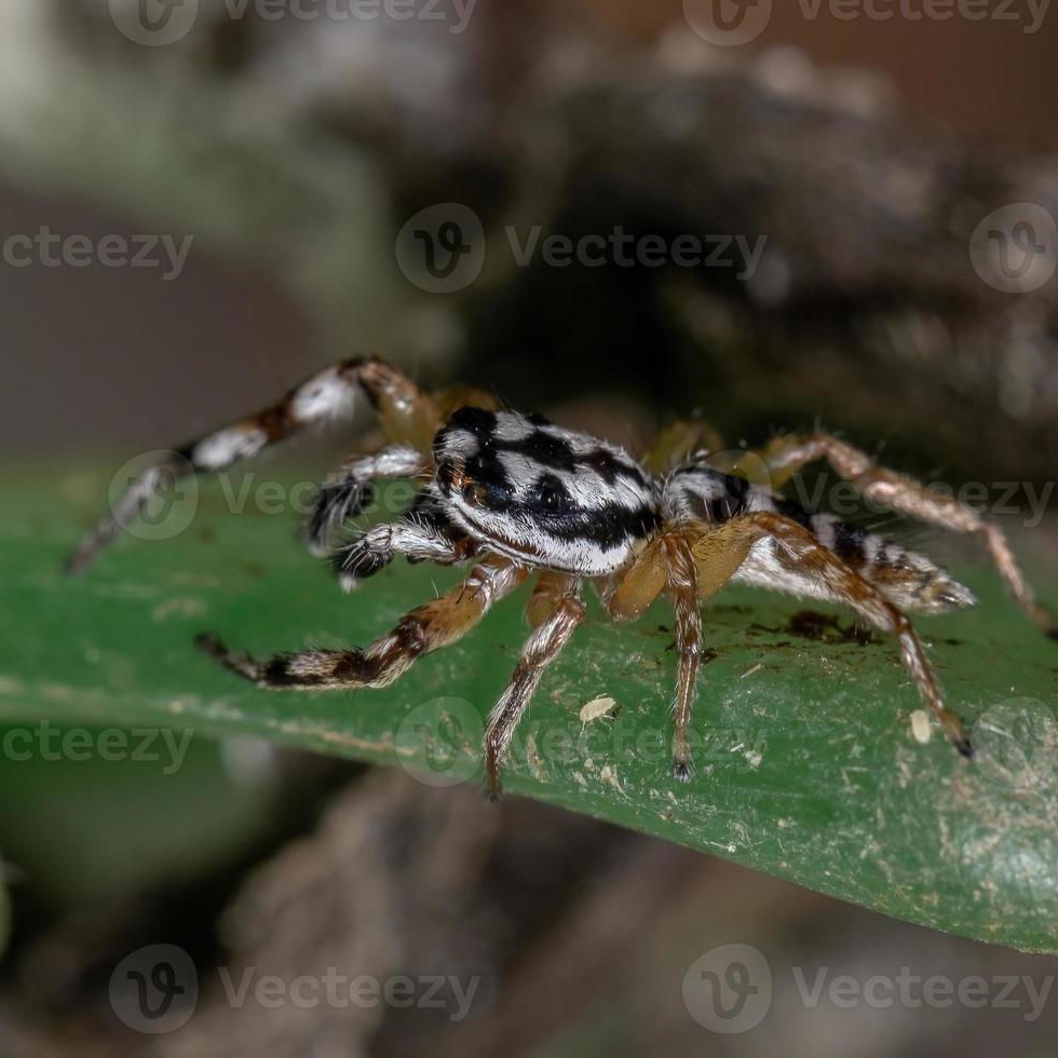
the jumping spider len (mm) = 13
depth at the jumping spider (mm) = 28
